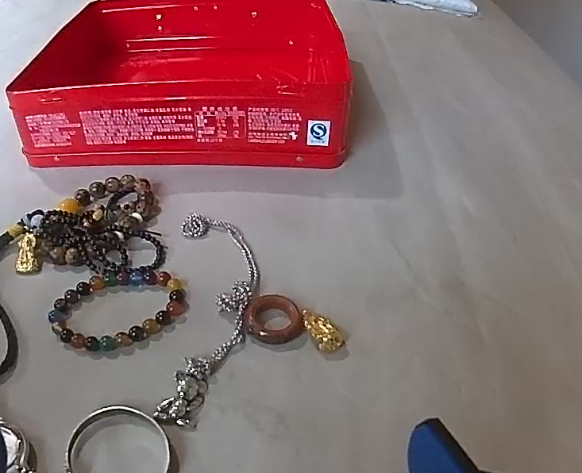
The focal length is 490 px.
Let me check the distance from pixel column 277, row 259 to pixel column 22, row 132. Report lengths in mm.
It's about 214 mm.
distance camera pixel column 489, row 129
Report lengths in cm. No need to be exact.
I'd say 43 cm.
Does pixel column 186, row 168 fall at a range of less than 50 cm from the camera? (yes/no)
yes
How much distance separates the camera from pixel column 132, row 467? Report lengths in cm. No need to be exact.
About 19 cm.
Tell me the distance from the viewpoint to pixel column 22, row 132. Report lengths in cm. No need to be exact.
About 32 cm.
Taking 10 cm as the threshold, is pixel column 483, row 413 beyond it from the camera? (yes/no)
yes
